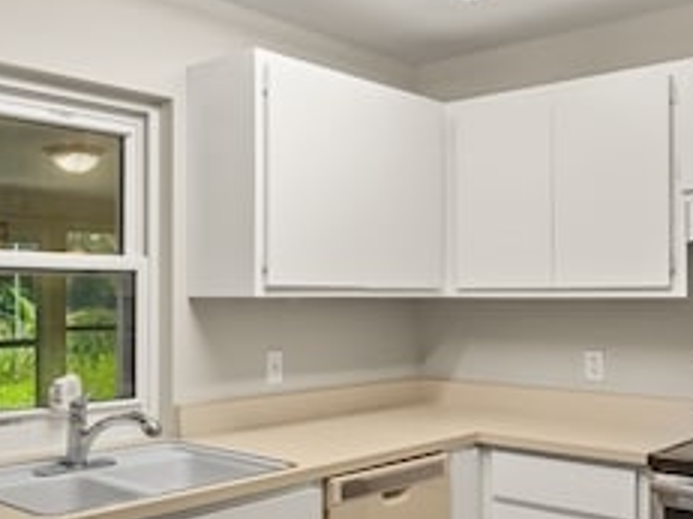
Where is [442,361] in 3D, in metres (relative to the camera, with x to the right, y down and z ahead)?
(0.39, 0.46, 3.91)

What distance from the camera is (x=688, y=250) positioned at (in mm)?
3043

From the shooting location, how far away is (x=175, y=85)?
2.89 metres

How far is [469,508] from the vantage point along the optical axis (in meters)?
2.96

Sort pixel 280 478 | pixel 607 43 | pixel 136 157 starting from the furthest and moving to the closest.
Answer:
pixel 607 43 > pixel 136 157 > pixel 280 478

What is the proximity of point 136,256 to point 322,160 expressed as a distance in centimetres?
70

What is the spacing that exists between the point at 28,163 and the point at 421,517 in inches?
64.3

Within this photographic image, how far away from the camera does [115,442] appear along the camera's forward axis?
2.64 meters

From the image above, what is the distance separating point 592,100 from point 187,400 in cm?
173

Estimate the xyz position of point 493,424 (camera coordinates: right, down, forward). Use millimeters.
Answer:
(520, 619, 3325)

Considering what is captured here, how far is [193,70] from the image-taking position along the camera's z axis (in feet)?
9.54

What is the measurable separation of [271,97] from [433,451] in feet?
4.06

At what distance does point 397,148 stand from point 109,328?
1.25 metres

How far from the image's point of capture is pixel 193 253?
290 centimetres

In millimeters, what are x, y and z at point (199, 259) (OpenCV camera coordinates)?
(-504, 4, 2882)

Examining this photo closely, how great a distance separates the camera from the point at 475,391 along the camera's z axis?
3.75 m

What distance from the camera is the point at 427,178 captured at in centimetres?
344

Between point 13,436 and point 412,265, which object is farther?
point 412,265

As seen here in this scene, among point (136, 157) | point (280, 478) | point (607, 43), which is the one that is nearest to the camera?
point (280, 478)

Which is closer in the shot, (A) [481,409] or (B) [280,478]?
(B) [280,478]

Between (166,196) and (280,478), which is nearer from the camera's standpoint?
(280,478)

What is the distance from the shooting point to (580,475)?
283 centimetres

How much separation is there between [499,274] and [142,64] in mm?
1523
